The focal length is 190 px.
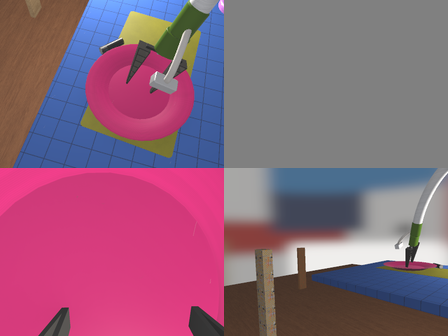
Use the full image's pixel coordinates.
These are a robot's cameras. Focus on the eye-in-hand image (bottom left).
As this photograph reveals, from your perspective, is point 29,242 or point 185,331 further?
point 185,331

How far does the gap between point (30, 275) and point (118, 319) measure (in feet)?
0.181

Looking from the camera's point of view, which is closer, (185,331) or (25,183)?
(25,183)

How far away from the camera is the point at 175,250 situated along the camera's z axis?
12.5cm

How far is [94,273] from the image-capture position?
10.9 cm

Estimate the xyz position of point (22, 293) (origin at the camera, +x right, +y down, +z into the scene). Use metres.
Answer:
(-0.045, 0.021, 0.098)

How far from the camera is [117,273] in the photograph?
0.113m

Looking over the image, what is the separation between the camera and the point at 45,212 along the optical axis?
0.100 meters

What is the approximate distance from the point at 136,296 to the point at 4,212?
85 mm

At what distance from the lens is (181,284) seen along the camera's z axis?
127mm

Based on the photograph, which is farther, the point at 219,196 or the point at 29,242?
the point at 219,196

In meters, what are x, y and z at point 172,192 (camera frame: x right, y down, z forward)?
(0.038, -0.037, 0.122)

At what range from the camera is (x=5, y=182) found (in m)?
0.092

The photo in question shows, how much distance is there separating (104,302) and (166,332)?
4.7 cm

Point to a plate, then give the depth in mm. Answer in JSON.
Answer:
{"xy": [110, 249], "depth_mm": 112}

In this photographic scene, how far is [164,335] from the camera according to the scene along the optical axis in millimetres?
125

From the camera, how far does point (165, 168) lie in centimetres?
11.7

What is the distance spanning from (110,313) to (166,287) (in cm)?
3.9
